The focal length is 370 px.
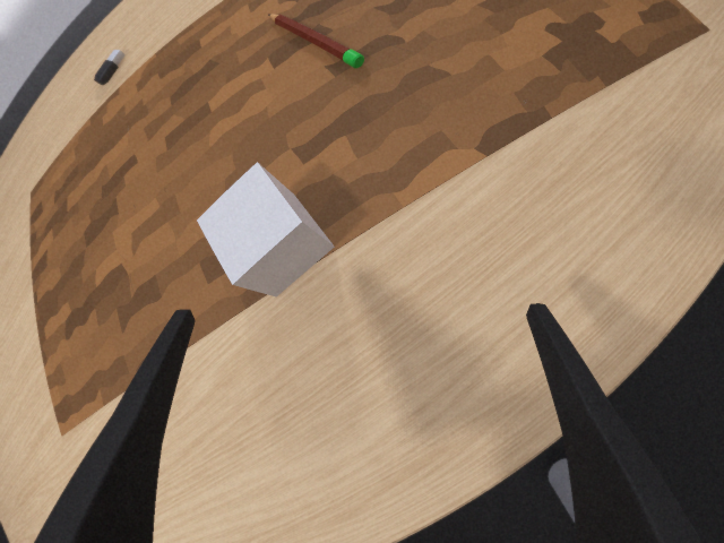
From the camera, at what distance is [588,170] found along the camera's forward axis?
6.36 inches

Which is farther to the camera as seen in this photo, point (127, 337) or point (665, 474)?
point (665, 474)

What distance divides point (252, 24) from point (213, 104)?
85 millimetres

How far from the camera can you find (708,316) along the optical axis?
742 mm

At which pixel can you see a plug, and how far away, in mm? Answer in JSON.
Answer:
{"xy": [109, 67], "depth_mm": 292}

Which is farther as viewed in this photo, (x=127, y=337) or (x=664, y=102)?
(x=127, y=337)

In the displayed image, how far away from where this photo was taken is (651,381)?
76.9cm

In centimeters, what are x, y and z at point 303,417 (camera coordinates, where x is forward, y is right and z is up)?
(17.7, -3.0, -7.5)

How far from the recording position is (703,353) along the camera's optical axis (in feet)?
2.392

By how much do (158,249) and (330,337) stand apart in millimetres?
138

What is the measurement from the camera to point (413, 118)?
0.630ft

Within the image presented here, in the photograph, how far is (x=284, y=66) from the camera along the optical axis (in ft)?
0.743

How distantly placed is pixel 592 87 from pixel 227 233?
21.6cm

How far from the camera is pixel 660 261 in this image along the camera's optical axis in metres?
0.143

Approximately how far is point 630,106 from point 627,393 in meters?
0.948

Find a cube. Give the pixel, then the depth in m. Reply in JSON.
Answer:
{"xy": [263, 233], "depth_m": 0.154}

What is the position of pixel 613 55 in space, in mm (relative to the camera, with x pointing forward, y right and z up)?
(166, 159, 136)

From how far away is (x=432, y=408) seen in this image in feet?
0.530

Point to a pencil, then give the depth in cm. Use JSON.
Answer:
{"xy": [320, 41], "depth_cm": 21.1}

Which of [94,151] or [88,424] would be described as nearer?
[88,424]
